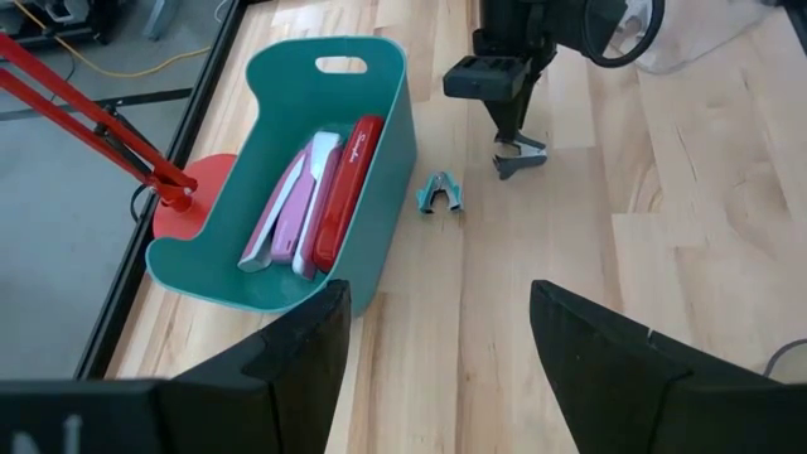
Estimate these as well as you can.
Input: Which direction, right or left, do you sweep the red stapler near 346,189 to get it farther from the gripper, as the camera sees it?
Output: left
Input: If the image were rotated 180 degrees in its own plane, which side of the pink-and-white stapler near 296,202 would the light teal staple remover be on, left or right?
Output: left
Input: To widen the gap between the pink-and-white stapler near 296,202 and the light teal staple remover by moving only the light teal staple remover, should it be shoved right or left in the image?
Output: right
